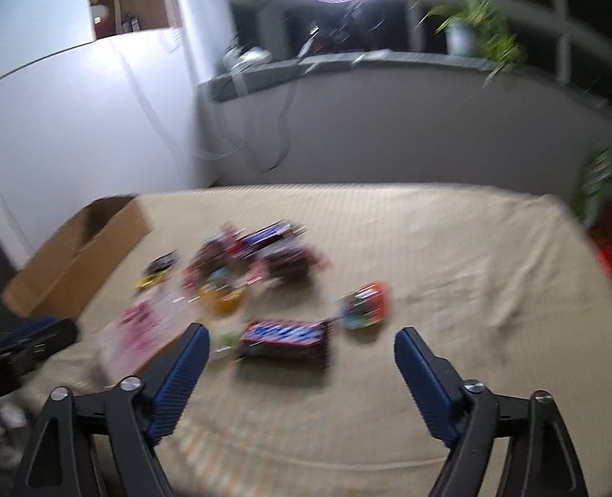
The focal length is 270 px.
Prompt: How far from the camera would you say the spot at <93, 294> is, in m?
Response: ~0.284 m

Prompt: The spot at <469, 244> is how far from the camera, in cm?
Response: ~26.6 cm

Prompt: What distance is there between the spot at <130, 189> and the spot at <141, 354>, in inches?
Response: ~19.2 in

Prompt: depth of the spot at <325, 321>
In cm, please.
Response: ~20.6 cm

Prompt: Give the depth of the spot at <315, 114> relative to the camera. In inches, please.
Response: ~25.6 in

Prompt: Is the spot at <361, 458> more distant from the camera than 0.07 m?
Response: yes

